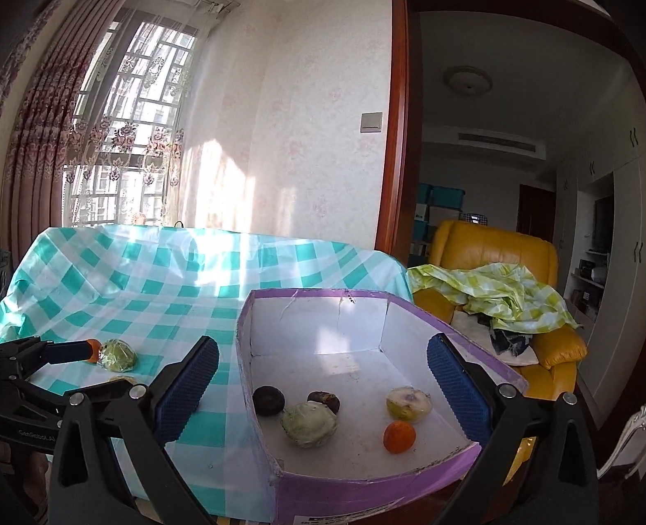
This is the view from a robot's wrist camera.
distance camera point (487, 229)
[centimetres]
127.4 centimetres
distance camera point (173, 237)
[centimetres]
67.7 centimetres
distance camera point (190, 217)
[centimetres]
123.8 centimetres
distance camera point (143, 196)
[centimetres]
125.4 centimetres
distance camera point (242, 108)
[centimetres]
114.4 centimetres
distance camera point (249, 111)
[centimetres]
118.8 centimetres
